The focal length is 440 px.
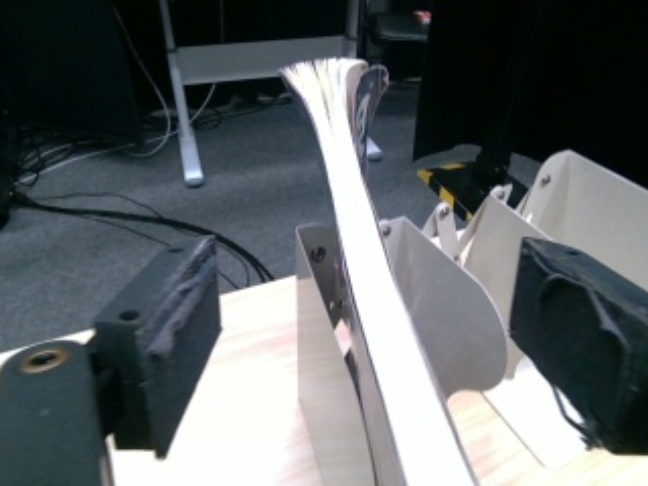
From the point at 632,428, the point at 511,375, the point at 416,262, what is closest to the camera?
the point at 632,428

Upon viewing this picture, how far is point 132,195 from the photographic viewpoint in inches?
67.43

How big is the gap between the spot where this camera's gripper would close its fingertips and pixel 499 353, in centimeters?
16.5

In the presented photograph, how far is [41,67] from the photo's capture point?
1.690 metres

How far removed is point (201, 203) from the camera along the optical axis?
66.06 inches

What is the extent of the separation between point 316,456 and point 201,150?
1.844m

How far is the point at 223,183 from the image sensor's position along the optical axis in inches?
70.36

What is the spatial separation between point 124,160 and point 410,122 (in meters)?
1.389

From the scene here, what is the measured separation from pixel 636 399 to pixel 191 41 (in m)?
2.077

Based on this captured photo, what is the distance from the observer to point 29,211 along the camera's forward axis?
5.289 feet

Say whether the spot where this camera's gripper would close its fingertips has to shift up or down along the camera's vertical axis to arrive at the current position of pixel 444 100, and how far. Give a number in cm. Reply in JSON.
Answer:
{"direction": "up", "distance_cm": 53.0}

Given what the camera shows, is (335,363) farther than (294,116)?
No

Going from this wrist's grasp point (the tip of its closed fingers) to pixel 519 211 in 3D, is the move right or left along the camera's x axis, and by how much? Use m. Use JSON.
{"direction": "right", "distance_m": 0.146}

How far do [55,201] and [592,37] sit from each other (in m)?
1.850

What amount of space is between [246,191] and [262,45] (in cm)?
67.8

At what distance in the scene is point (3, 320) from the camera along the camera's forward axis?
1.234 metres

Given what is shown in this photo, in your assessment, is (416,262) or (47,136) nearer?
(416,262)

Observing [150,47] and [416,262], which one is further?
[150,47]

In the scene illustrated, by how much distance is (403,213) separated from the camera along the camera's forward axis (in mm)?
1674

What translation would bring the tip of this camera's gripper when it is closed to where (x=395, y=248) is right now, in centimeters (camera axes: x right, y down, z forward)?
(3.7, -0.4, 17.6)

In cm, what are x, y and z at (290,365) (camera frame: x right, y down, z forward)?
(-2.8, 10.5, 37.7)

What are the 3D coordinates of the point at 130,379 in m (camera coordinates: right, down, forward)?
(-0.029, 0.021, 0.066)

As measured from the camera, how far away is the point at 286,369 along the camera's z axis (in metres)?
0.373

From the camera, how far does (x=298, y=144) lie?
6.734 feet

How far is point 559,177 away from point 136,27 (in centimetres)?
198.1

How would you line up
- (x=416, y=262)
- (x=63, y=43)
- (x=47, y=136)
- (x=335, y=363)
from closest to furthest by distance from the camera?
(x=335, y=363) → (x=416, y=262) → (x=63, y=43) → (x=47, y=136)

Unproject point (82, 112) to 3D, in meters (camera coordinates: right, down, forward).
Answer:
(-0.977, -0.528, 1.775)
